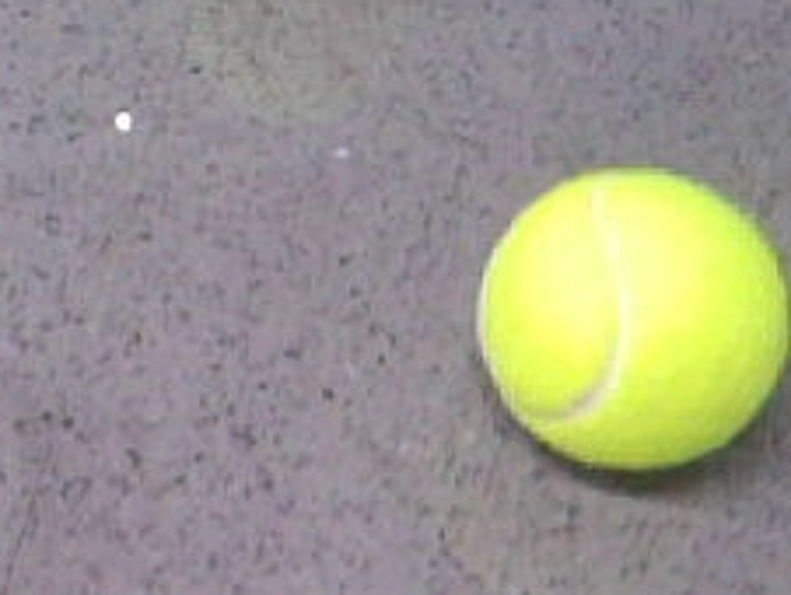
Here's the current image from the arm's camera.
**Is the width of the tennis ball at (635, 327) greater than 30 millimeters? Answer yes or no.**
Yes

**Move the tennis ball, not the camera: which way, horizontally, gets it centred in the image?**
Left

